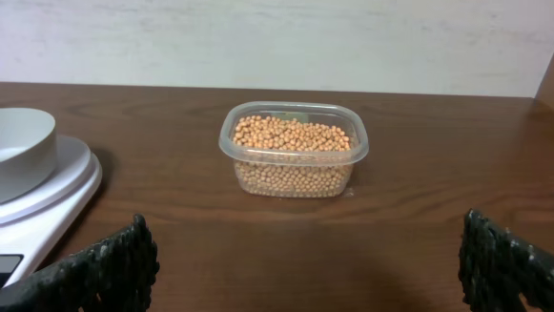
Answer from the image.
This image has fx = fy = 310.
Q: Tell me the along-axis distance from the gripper's tips to the scale @ x=39, y=215.
(A) 94mm
(B) 150mm
(C) 241mm
A: (B) 150mm
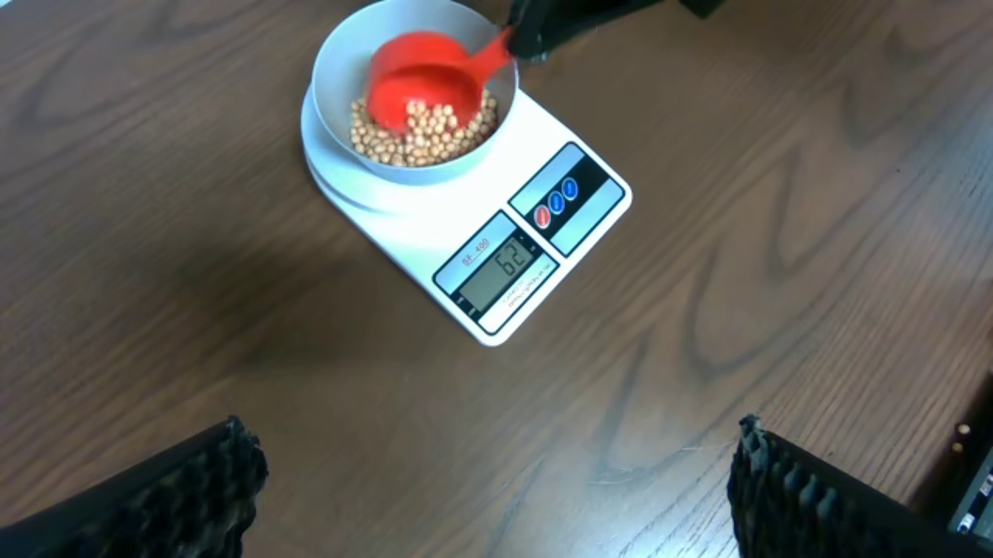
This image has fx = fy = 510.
Q: Tell me the along-axis distance from the gripper's tips to the display @ x=512, y=258.
(A) 364mm
(B) 238mm
A: (B) 238mm
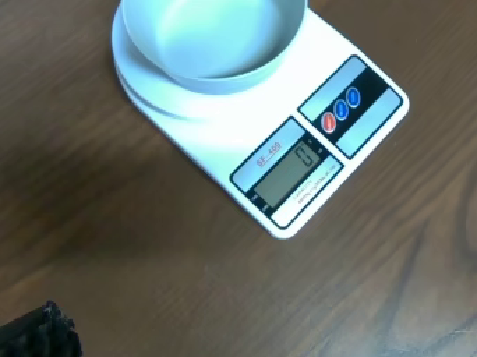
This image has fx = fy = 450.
Q: Tell me the along-axis distance from the gripper's tips to the scale @ x=279, y=138.
(A) 244mm
(B) 152mm
A: (A) 244mm
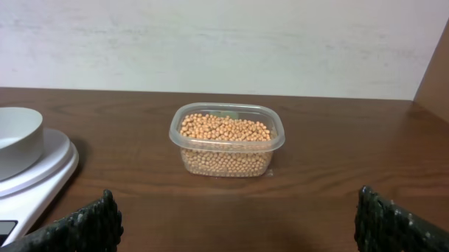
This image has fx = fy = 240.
Q: Tell me the along-axis distance from the gripper's tips to the scale @ x=30, y=189.
(A) 81mm
(B) 43mm
(C) 152mm
(D) 286mm
A: (C) 152mm
